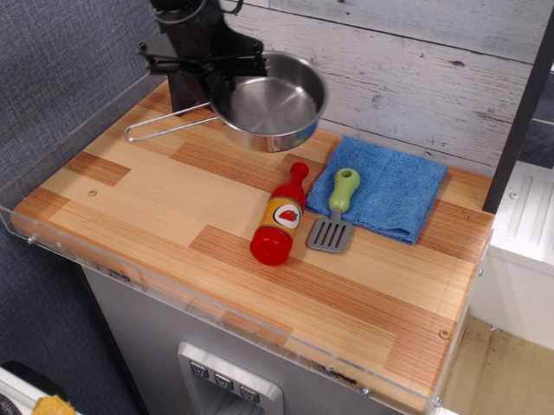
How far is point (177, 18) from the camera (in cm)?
36.4
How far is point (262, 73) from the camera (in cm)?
42.0
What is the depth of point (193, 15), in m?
0.363
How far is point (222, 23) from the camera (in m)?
0.417
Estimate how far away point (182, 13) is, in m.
0.365
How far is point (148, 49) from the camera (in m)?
0.419
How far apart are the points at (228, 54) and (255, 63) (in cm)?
2.4
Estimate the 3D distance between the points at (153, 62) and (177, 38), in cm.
5.3
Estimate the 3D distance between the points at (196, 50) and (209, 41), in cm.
1.2
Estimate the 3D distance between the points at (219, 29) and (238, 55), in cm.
3.1
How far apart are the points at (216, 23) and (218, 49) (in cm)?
2.0
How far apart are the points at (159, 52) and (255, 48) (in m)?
0.078
